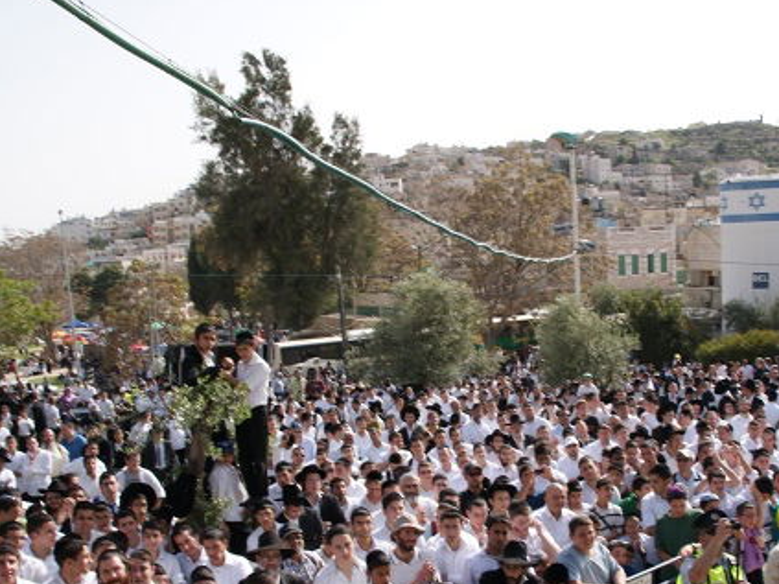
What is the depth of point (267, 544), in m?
5.925
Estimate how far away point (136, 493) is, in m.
8.130
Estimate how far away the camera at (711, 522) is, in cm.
620.0
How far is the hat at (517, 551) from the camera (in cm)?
610.0
